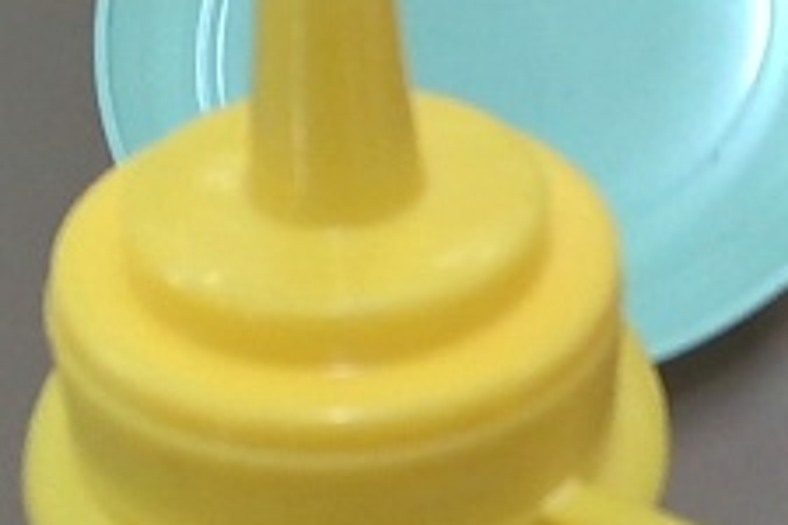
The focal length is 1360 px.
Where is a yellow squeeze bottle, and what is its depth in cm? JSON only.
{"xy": [341, 337], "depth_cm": 8.1}
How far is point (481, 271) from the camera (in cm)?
8.2
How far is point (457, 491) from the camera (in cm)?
8.6
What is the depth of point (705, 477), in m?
0.290
